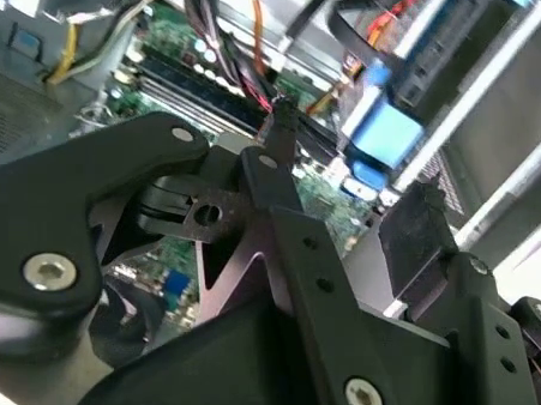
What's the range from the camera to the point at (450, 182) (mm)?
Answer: 305 mm
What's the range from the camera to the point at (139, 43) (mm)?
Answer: 360 mm
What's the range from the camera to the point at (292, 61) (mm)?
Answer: 365 mm
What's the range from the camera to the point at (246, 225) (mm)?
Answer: 99 mm
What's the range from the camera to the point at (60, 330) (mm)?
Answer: 64 mm
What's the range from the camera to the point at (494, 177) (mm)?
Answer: 276 mm
